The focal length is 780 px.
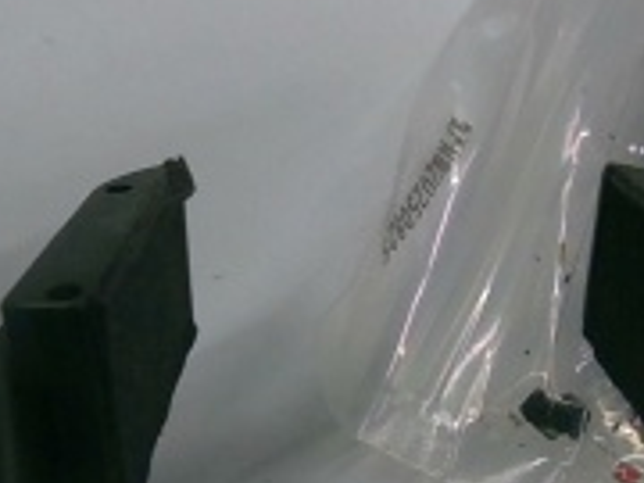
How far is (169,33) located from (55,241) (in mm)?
73

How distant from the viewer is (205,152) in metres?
0.140

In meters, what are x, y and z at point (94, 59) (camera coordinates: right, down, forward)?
(-0.041, -0.033, 0.144)

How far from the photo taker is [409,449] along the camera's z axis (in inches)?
4.86

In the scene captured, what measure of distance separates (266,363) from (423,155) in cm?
5.3

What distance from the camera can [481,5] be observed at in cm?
17.6

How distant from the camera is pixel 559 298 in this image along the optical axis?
0.427ft

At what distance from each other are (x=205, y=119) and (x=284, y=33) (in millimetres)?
28

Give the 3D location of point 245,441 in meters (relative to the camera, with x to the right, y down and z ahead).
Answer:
(-0.012, 0.031, 0.118)

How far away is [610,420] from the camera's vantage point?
0.122 metres

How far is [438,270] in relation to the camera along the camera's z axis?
134mm

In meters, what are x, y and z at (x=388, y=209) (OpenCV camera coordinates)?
(0.012, -0.006, 0.143)

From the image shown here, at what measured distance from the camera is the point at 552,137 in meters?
0.150

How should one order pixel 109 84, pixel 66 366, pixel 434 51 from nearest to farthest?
pixel 66 366 < pixel 109 84 < pixel 434 51

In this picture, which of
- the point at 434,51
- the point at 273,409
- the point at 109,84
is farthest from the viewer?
the point at 434,51

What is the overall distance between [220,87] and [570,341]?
7.8cm

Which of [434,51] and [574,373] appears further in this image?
[434,51]

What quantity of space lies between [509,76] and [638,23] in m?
0.035

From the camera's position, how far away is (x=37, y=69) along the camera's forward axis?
140 mm

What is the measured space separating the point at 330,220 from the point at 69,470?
0.236ft

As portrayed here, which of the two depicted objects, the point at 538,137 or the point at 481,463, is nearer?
the point at 481,463

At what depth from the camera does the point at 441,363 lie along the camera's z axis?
0.409 feet

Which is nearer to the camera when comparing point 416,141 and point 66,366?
point 66,366
